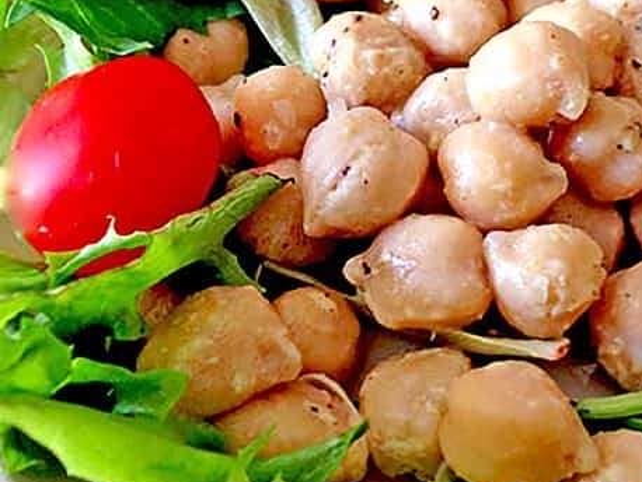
**Which one is more in the foreground, the spot at (178, 357) or the spot at (46, 14)?**
spot at (178, 357)

**How distant is the spot at (474, 124) from the chickpea @ (222, 349) (mm)? Leave out the unit.**
34

**Quick one: depth of the chickpea @ (222, 349) (mm)? Leave out the unit.**
224

